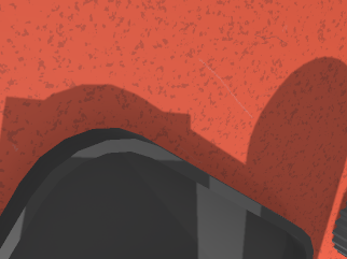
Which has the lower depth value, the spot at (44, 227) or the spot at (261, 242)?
The spot at (44, 227)

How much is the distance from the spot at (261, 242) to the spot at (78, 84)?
~14.3 cm

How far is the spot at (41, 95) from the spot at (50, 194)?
~3.9 cm

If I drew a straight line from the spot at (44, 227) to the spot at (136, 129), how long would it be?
~5.3 cm

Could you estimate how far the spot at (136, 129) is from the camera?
~19.1 cm

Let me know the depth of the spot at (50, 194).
~17.4 cm

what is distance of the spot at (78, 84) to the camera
~16.9 cm

